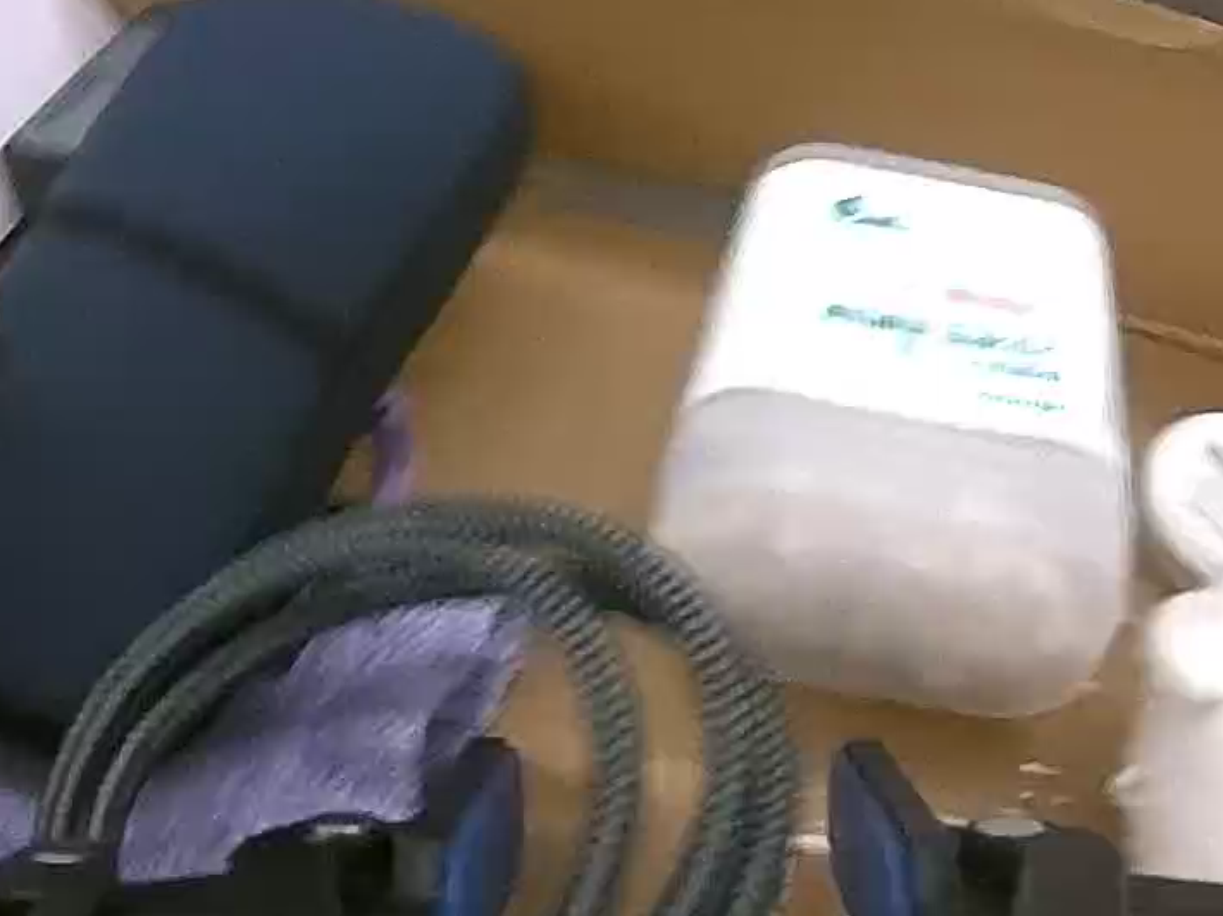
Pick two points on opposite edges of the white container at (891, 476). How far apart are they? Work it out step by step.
True size: about 6.1 cm
Edge pixels: (688, 387), (1127, 475)
Size in pixels = sqrt((1127 - 688)^2 + (475 - 387)^2) = 448 px
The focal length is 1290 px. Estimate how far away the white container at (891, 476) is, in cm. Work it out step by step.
Depth = focal length * true size / size in pixels = 1290 * 6.1 / 448 = 17.6 cm
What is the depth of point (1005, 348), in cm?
17.9
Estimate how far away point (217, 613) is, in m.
0.148
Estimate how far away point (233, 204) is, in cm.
18.0
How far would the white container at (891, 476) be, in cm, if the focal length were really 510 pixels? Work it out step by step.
Depth = focal length * true size / size in pixels = 510 * 6.1 / 448 = 6.9 cm
